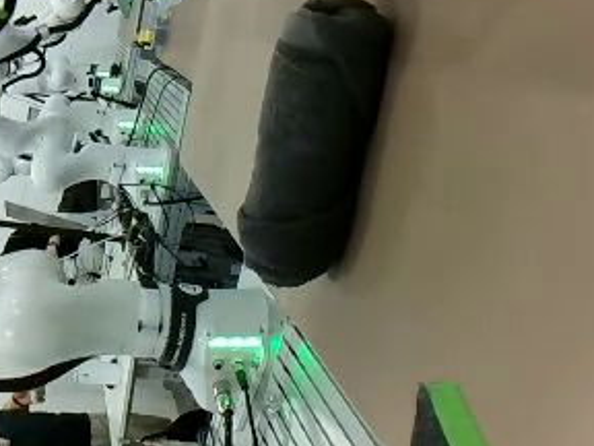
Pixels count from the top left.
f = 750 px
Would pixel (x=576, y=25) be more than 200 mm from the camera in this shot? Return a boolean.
True
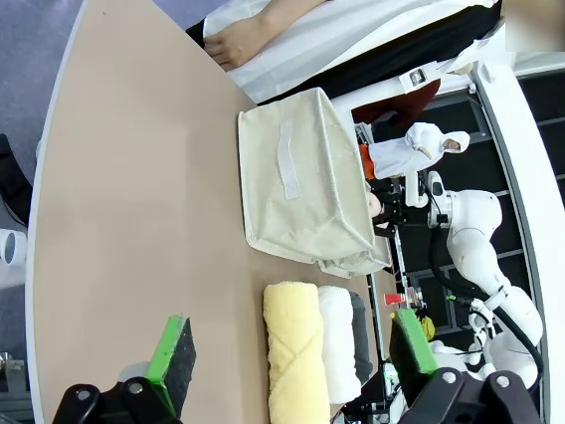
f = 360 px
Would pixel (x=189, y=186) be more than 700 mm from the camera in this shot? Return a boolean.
False
